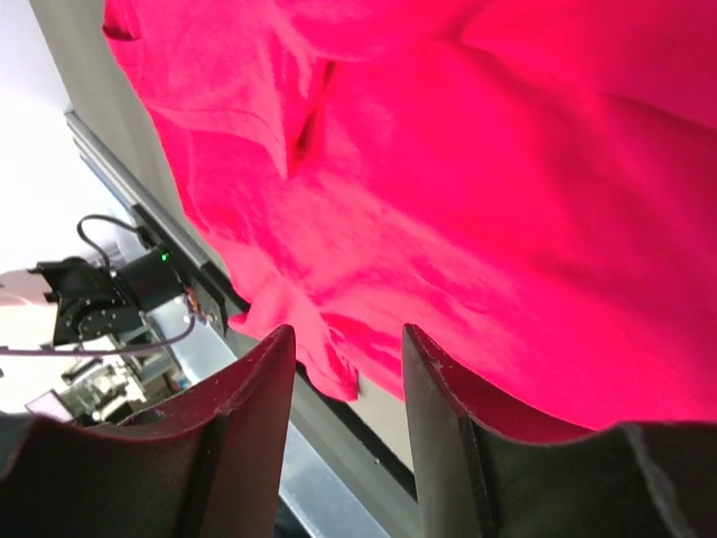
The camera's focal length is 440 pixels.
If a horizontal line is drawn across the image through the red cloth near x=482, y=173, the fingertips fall below it.
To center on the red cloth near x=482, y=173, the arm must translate right.
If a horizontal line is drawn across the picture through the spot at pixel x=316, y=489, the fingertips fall above it.
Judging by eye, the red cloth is 15.0 cm from the camera.
